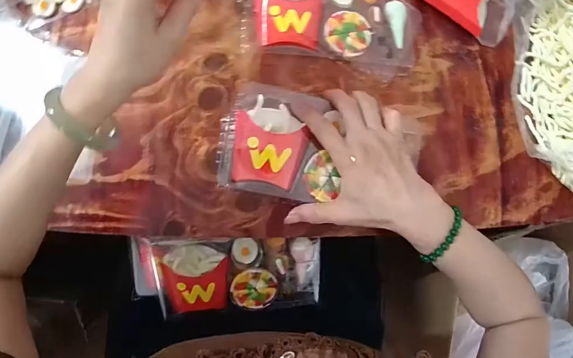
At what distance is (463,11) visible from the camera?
0.400 metres

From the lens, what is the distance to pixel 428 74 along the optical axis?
41.1 cm

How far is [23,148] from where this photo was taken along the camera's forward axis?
21.7cm

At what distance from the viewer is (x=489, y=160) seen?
416mm

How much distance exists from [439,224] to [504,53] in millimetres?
288

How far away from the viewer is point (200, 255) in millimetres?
418

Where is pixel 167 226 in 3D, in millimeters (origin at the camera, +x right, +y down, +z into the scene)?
(-129, 52, 379)

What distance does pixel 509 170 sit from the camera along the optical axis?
1.359 feet

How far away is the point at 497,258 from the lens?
0.309 m

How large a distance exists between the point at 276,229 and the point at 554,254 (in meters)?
0.627

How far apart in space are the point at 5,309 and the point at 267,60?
0.363 meters

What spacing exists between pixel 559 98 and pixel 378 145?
327mm

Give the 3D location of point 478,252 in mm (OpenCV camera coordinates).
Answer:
(186, 70, 307)

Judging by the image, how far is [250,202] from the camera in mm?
386

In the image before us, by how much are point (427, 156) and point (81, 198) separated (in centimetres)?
41.5

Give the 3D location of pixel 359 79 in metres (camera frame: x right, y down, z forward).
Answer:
(0.082, -0.108, 0.380)

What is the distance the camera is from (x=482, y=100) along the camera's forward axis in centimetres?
41.7

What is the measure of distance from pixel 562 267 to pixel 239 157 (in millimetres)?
723
